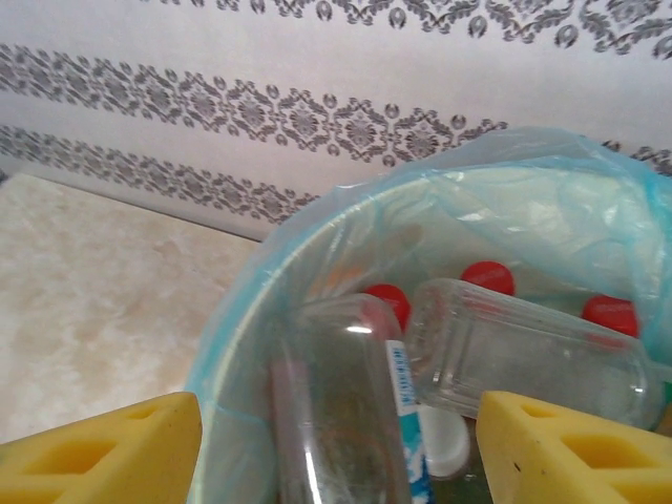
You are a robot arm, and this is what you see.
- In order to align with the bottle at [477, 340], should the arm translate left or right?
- Right.
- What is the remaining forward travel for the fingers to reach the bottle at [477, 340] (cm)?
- 10.1 cm forward.
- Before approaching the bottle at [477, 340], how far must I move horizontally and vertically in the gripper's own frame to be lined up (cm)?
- 7.2 cm right; 5.7 cm down.
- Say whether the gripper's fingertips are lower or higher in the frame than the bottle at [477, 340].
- Lower.
